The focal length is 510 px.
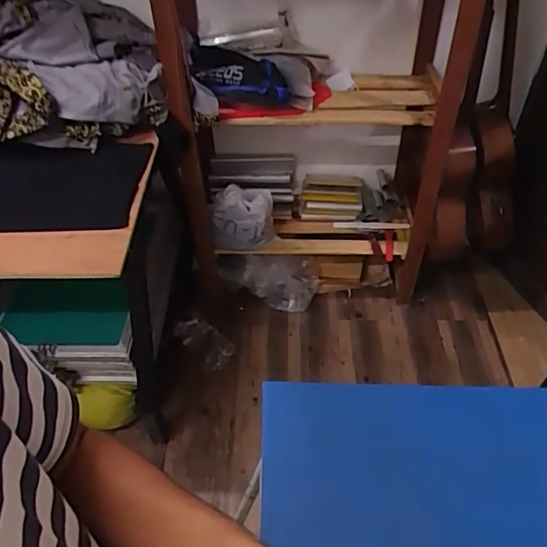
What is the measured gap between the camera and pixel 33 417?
1.127ft

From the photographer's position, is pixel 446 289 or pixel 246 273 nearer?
pixel 246 273

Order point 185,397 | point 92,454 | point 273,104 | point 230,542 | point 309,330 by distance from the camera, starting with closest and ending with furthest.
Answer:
point 230,542 < point 92,454 < point 273,104 < point 185,397 < point 309,330

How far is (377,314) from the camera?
2007mm

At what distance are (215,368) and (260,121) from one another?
0.87 meters

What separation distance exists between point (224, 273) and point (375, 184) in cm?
69.0

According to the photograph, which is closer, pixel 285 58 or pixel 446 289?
pixel 285 58

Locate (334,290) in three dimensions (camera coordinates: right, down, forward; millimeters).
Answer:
(262, 73, 2158)

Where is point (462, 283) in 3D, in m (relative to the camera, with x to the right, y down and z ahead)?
(0.798, 0.040, 2.138)

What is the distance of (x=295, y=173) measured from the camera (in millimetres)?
2004

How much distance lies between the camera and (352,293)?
2.18 meters

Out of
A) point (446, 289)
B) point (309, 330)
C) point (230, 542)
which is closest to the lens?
point (230, 542)

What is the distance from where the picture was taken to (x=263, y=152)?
77.92 inches

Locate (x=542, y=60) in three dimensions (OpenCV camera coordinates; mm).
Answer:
(904, -716, 1706)

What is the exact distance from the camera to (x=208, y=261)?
1977mm

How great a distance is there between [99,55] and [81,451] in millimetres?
1307

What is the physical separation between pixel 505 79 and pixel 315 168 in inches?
29.13

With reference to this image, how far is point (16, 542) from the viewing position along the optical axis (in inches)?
10.00

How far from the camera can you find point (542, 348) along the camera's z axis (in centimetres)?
188.2

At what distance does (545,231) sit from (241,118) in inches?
45.62

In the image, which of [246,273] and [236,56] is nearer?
[236,56]

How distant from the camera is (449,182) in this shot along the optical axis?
1656 mm

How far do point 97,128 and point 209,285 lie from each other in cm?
82.3
